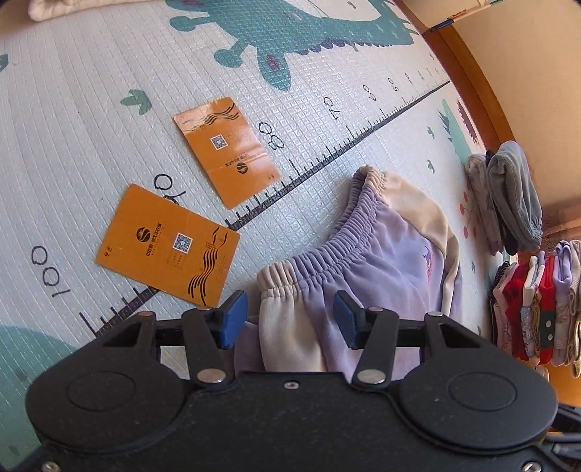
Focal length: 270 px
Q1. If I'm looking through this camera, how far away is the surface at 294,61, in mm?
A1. The camera is separated from the surface at 294,61 by 259 millimeters.

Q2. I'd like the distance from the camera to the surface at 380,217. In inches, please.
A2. The camera sees the surface at 380,217 at a depth of 9.7 inches.

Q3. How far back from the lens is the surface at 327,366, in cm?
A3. From the viewpoint of this photo, the surface at 327,366 is 15.1 centimeters away.

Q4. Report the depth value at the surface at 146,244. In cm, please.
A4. From the viewpoint of this photo, the surface at 146,244 is 15.3 centimeters away.

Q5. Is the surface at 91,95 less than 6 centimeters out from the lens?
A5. No

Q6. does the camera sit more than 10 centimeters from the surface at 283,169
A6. Yes

